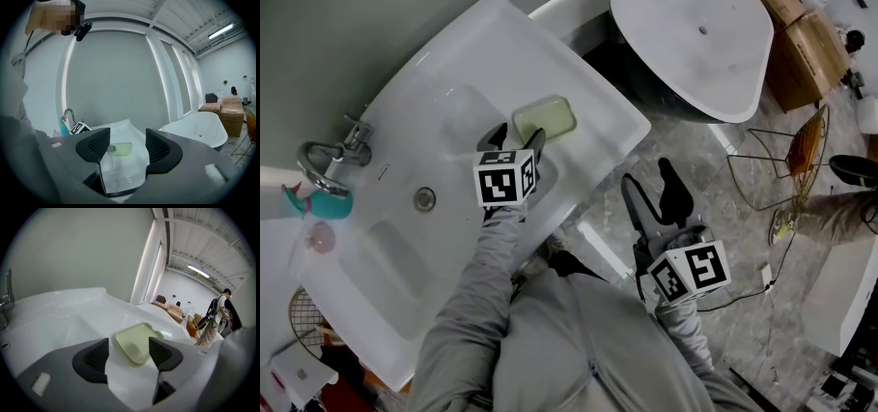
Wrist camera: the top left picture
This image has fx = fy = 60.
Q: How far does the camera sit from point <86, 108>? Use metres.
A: The depth is 0.617 m.
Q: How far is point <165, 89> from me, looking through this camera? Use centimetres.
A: About 94.9 cm from the camera.
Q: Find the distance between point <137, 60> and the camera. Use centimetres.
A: Approximately 86.3 cm.
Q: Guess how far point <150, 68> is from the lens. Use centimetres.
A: The camera is 92.1 cm from point <150, 68>.
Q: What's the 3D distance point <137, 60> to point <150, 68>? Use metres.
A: Somewhere around 0.259 m.
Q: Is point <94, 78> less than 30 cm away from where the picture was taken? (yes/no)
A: No
